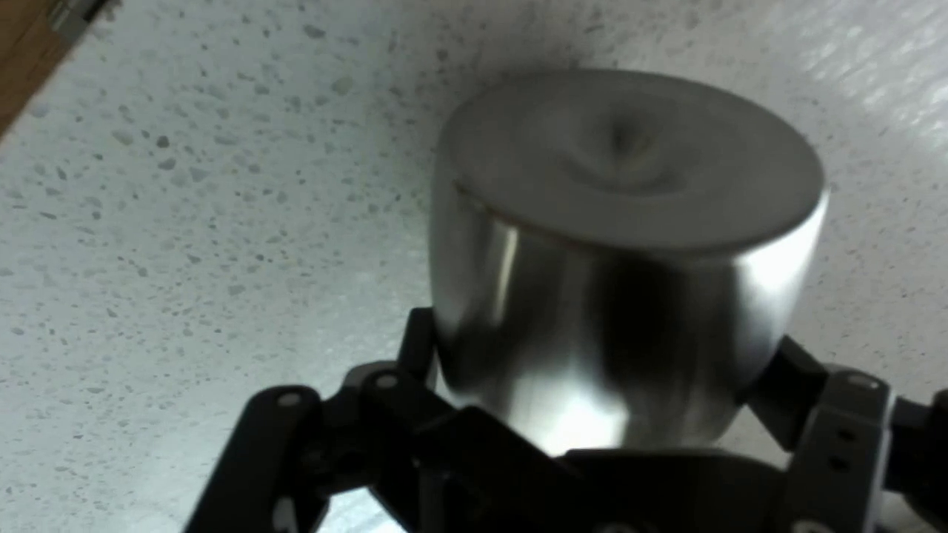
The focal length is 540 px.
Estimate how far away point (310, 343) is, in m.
0.200
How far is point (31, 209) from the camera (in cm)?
14.7
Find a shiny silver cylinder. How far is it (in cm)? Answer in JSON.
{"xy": [630, 197], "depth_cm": 11.0}
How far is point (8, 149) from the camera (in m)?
0.136
